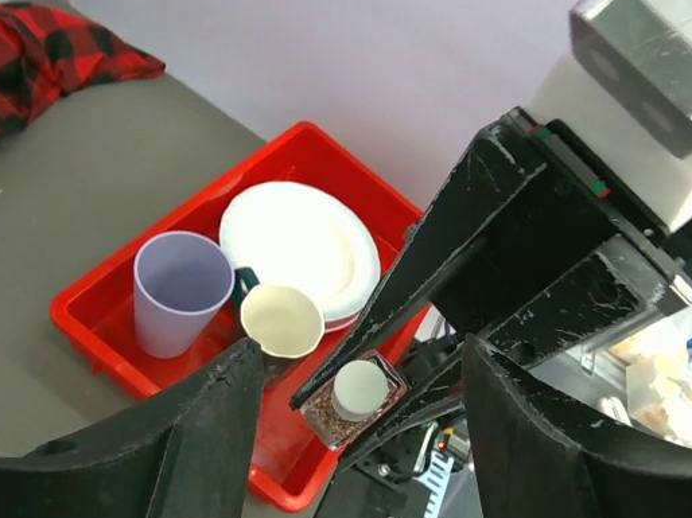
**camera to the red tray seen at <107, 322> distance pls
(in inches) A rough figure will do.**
~21 inches

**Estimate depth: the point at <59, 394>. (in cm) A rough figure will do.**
~50 centimetres

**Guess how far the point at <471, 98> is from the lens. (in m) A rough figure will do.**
~0.67 metres

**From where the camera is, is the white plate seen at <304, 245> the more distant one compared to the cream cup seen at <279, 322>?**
yes

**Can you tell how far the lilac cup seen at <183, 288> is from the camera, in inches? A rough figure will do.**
~21 inches

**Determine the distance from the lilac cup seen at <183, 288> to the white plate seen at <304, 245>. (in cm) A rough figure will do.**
~20 centimetres

